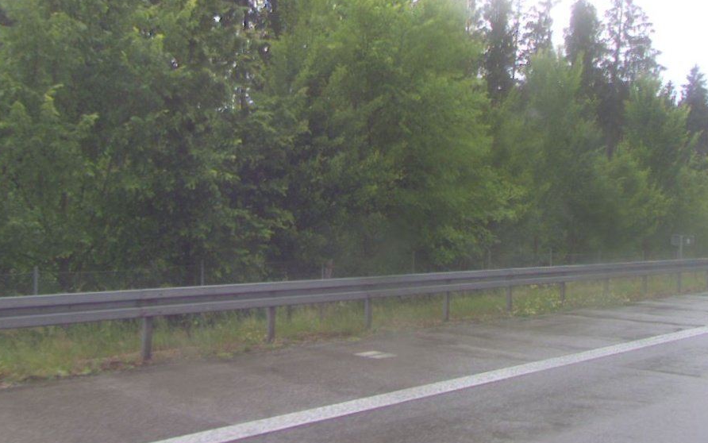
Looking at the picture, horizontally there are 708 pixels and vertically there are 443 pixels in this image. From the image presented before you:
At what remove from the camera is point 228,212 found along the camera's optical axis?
12506 mm

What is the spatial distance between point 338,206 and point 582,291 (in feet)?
23.5

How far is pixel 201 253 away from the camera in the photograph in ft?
43.4

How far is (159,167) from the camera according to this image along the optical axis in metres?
12.0

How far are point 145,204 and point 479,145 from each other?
7.38m

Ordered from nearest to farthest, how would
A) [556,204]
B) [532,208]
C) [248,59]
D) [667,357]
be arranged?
[667,357], [248,59], [532,208], [556,204]

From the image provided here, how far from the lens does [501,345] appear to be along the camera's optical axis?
1001 centimetres

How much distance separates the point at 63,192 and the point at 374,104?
21.1 ft

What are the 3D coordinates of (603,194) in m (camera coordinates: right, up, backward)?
(7.20, 0.77, -24.76)

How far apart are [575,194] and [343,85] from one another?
11.0 meters

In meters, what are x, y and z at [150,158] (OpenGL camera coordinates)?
(-3.17, 0.95, -11.97)

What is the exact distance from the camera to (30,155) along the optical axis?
1035 centimetres

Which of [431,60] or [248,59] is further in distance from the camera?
[431,60]

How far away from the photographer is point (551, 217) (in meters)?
22.8

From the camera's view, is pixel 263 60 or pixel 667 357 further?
pixel 263 60

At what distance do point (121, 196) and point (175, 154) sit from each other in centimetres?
108

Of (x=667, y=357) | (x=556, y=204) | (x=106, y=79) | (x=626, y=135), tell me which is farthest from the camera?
(x=626, y=135)

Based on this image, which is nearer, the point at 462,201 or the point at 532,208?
the point at 462,201

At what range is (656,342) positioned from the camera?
10.7 meters

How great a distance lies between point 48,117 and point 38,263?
2.54 m

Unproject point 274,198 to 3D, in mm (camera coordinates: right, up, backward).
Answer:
(-1441, 402, -14038)

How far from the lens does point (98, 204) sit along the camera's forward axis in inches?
450

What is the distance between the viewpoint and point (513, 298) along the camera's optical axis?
14866 millimetres
